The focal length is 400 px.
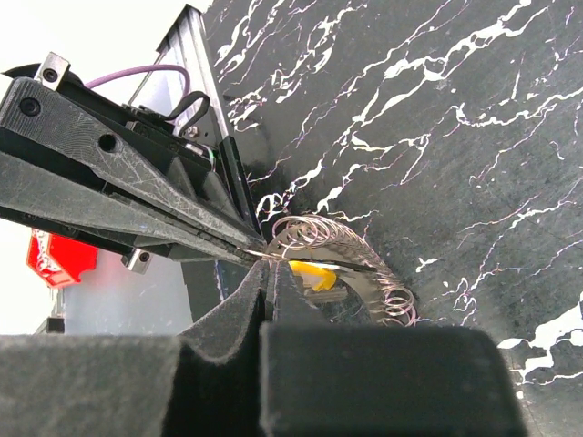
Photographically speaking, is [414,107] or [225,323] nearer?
[225,323]

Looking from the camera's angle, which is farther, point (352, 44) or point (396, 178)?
point (352, 44)

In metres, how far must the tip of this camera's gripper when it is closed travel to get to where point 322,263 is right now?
0.036

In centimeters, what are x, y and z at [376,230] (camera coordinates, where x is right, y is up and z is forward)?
(6.4, -0.9, 29.7)

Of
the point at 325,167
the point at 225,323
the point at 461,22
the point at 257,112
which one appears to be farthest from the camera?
the point at 257,112

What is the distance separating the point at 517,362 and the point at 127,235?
221mm

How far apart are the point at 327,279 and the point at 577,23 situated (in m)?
0.219

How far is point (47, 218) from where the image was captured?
18.0cm

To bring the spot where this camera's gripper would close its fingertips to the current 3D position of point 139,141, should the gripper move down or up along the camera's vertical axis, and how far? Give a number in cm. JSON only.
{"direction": "up", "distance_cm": 5.8}

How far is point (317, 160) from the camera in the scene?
357mm

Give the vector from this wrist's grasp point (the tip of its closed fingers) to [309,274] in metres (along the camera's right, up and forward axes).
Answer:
(0.016, -0.005, 0.024)

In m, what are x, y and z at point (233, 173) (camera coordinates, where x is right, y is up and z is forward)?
(-0.065, 0.051, 0.447)

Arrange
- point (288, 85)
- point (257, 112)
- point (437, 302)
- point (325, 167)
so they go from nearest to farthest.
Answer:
1. point (437, 302)
2. point (325, 167)
3. point (288, 85)
4. point (257, 112)

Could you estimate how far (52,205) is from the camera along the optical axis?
166mm

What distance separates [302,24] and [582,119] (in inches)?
11.38

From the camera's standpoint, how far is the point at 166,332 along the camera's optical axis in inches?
18.24

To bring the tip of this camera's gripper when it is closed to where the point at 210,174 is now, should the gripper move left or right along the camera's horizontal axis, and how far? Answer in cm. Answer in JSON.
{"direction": "left", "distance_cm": 3.7}

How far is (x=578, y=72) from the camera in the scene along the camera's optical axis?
0.227m

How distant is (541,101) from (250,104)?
0.295 m

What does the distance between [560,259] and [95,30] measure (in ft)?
2.240

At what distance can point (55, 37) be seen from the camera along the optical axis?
1.957 feet

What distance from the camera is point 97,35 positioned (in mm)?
621

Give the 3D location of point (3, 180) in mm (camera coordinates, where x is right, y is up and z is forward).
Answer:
(-118, 15, 160)

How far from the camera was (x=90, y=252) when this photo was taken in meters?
0.657

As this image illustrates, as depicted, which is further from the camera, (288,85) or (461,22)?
(288,85)

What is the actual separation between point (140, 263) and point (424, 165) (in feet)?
0.657

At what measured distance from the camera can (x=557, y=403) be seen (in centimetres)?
19.9
